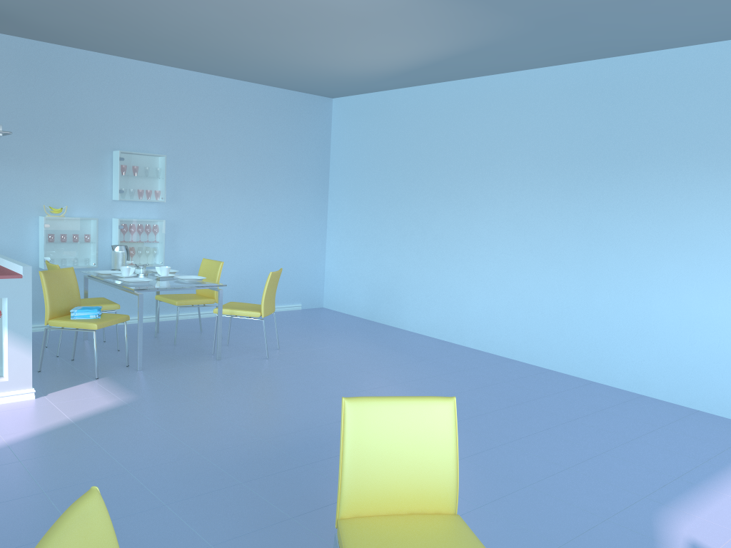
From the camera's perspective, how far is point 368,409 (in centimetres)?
183

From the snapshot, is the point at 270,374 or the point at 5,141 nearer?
the point at 270,374

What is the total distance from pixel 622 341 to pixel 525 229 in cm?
123

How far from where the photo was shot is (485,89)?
5796mm

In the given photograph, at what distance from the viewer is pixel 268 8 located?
13.5 ft

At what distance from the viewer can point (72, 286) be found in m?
4.58

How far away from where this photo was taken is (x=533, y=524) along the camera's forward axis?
2.58m

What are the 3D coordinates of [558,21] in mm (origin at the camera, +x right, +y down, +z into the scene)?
(1240, -1625, 4066)

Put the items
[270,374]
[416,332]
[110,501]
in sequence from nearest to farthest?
1. [110,501]
2. [270,374]
3. [416,332]

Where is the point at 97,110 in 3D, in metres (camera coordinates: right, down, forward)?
(-2.43, -1.48, 5.74)

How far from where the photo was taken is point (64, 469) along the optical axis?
9.39 ft

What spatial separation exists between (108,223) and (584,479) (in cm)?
472

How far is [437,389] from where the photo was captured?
4.46 m

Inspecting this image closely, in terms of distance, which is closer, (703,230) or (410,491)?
(410,491)

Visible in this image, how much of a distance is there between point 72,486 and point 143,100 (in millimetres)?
4257

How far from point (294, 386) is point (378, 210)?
298cm

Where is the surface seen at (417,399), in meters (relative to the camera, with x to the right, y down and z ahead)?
(0.15, 0.37, 1.88)

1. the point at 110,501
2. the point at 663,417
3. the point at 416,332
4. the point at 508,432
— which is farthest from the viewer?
the point at 416,332

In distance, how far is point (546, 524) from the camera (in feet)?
8.47

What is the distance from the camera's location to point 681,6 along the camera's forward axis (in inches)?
144

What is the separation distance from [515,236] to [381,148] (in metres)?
2.04

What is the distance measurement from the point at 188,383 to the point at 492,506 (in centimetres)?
236

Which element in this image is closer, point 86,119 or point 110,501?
point 110,501
